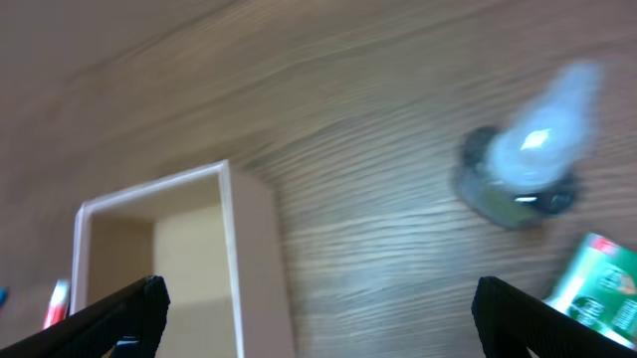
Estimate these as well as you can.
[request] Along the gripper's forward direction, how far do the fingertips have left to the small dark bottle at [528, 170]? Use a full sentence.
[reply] The forward distance from the fingertips along the gripper's axis to the small dark bottle at [528, 170] is 0.214 m.
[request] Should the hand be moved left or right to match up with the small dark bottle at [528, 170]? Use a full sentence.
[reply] To grasp the small dark bottle at [528, 170], the jaws have to slide right.
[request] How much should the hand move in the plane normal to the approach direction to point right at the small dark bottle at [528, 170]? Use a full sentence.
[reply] To line the gripper up with the small dark bottle at [528, 170] in its own frame, it should move 0.204 m to the right and 0.051 m down.
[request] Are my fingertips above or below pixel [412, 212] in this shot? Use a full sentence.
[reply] In the shot, the fingertips are below pixel [412, 212].
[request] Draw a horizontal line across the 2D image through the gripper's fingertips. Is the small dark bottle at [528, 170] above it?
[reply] Yes.
